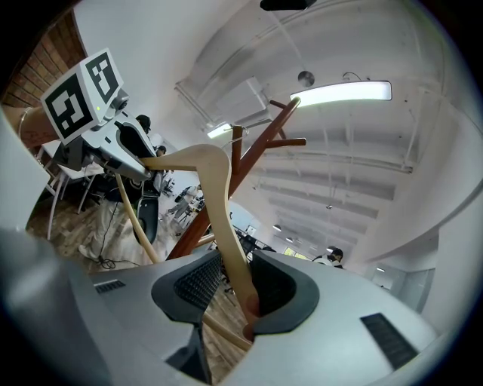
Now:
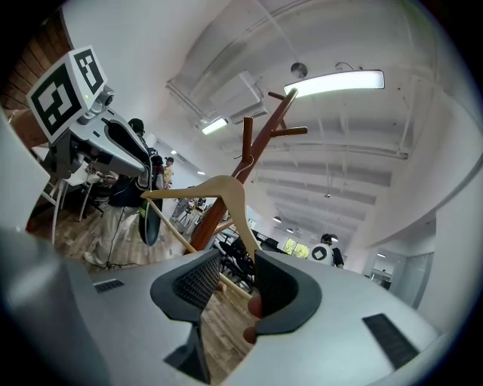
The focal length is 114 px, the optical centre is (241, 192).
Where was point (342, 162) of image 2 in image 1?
[345, 173]
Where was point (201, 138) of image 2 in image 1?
[206, 141]
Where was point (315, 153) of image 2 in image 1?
[319, 163]
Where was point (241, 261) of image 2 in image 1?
hidden
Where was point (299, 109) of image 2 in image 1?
[304, 118]
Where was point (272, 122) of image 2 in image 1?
[270, 131]
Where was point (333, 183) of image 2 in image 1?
[336, 194]
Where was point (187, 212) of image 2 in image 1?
[187, 213]
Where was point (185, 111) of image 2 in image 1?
[192, 114]
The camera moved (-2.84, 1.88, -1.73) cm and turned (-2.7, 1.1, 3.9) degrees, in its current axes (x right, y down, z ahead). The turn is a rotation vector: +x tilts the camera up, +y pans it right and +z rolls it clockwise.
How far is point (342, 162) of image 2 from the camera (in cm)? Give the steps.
Match in image 1: (345, 173)
Lens distortion: too large to triangulate
Depth ≈ 234.3 cm
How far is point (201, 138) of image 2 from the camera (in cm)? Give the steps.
Match in image 1: (206, 141)
Lens distortion: too large to triangulate
Depth ≈ 393.8 cm
